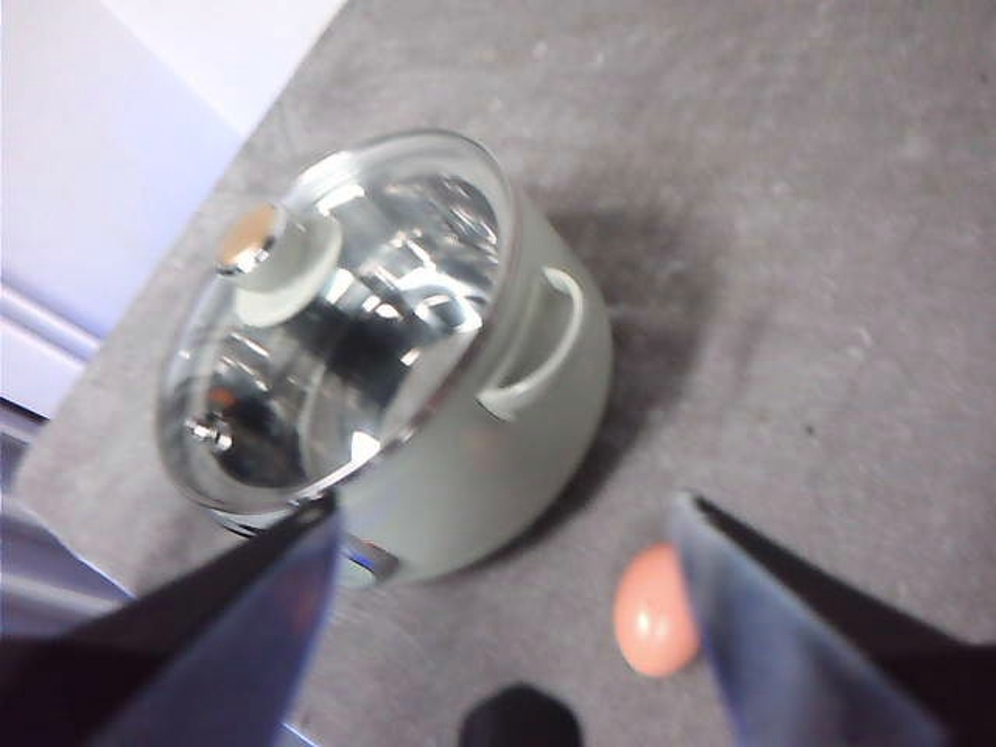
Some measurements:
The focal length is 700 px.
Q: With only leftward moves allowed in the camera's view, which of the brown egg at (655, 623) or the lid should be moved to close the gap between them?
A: the brown egg
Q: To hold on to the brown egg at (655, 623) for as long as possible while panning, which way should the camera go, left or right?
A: right
